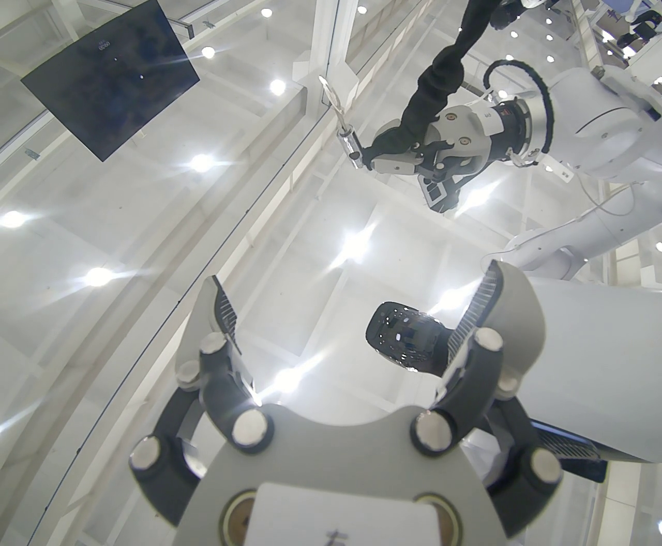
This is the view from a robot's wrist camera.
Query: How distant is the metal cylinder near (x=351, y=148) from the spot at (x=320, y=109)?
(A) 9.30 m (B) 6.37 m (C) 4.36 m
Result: C
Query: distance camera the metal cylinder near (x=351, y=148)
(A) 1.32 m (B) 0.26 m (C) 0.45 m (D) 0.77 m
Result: B
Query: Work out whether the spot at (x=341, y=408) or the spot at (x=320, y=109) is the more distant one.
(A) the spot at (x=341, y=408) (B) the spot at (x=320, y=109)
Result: B
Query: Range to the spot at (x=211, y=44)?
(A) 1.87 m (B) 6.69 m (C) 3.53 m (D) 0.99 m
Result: C
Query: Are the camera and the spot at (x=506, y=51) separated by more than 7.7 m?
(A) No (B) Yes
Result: A
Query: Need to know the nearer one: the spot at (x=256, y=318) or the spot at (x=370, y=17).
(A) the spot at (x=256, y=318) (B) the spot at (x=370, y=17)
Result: A
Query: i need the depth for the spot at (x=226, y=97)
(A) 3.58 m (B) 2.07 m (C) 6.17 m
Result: A
